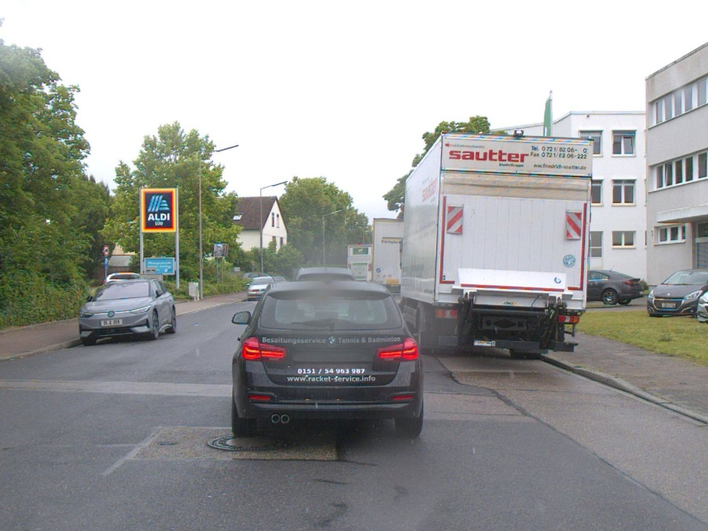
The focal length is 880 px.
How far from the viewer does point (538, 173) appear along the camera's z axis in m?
15.0

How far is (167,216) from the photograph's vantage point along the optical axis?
168 ft

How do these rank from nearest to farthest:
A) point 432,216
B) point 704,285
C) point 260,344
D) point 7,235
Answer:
point 260,344 → point 432,216 → point 704,285 → point 7,235

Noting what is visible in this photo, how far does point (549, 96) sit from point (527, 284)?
53.7 feet

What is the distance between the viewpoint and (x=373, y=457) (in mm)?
7366

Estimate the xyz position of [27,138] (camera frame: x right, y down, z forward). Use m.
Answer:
(-10.35, -3.84, 27.67)

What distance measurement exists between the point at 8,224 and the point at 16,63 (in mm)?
6265

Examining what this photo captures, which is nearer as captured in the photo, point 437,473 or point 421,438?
point 437,473

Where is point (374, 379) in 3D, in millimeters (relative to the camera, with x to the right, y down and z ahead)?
(170, 907, 7408)

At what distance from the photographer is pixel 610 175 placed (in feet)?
222

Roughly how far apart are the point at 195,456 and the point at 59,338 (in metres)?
16.4

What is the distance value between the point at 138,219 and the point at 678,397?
51.7 m

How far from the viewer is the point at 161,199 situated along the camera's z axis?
5127 cm

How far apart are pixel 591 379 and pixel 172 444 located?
820 cm

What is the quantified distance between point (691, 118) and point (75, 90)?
3207 centimetres

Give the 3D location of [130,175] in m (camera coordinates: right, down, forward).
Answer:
(-15.72, -6.01, 61.68)

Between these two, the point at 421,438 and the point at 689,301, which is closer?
the point at 421,438

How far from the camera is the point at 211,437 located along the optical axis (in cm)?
808

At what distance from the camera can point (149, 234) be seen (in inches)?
2375

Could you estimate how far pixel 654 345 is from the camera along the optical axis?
58.4 ft

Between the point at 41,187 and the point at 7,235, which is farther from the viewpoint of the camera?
the point at 41,187

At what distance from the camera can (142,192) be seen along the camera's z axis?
51165 mm

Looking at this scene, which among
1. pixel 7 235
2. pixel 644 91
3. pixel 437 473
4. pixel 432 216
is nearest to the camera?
pixel 437 473
